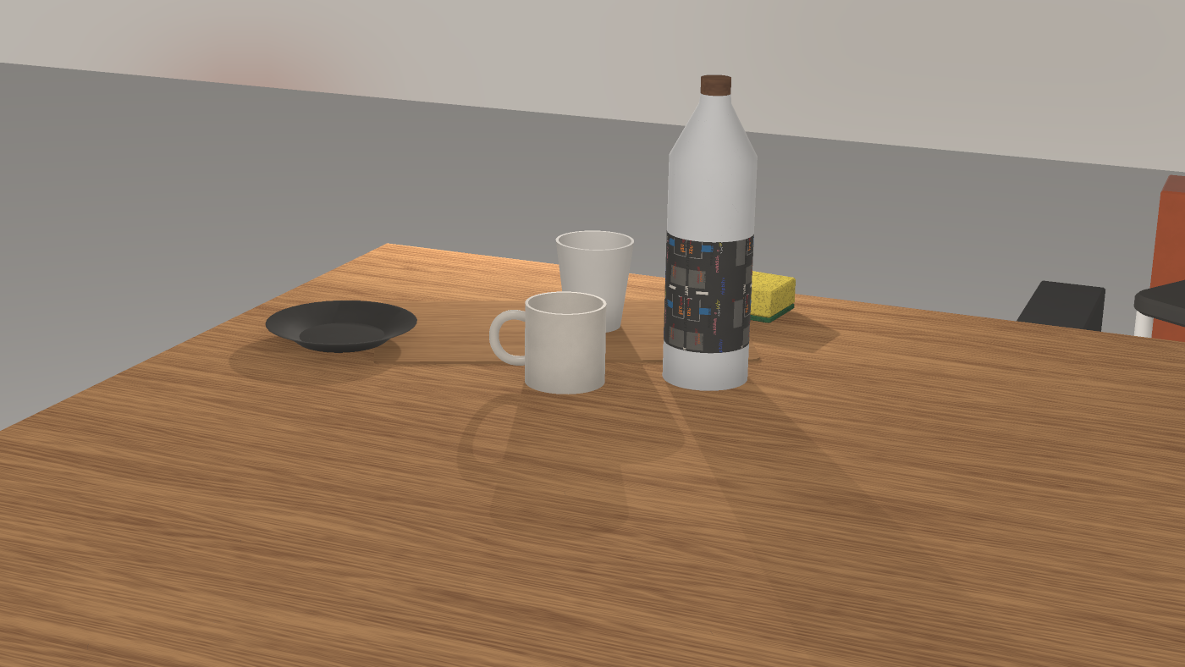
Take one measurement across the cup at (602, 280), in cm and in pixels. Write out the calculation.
Physical span ≈ 7.3 cm
Endpoints: (560, 274), (626, 284)
Apparent span = √((626 - 560)² + (284 - 274)²) = 67 px
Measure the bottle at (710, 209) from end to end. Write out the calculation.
Physical span ≈ 31.6 cm
Endpoints: (705, 390), (715, 75)
Apparent span = √((715 - 705)² + (390 - 75)²) = 315 px
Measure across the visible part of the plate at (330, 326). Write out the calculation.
Physical span ≈ 15.8 cm
Endpoints: (266, 326), (413, 326)
Apparent span = 413 - 266 = 147 px
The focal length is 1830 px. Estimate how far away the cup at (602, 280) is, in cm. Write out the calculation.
Distance = focal length × physical span / apparent span = 1830 × 7.3 / 67 = 199.4 cm
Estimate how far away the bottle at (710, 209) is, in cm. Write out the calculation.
Distance = focal length × physical span / apparent span = 1830 × 31.6 / 315 = 183.6 cm
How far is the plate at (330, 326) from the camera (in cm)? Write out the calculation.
Distance = focal length × physical span / apparent span = 1830 × 15.8 / 147 = 196.7 cm
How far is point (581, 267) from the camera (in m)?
1.992
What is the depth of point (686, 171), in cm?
179.6
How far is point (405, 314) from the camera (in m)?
2.017
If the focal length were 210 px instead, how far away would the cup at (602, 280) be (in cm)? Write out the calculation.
Distance = focal length × physical span / apparent span = 210 × 7.3 / 67 = 22.9 cm
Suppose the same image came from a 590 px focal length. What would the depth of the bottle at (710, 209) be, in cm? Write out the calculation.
Distance = focal length × physical span / apparent span = 590 × 31.6 / 315 = 59.2 cm
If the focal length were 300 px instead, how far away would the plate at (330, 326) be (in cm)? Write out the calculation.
Distance = focal length × physical span / apparent span = 300 × 15.8 / 147 = 32.2 cm
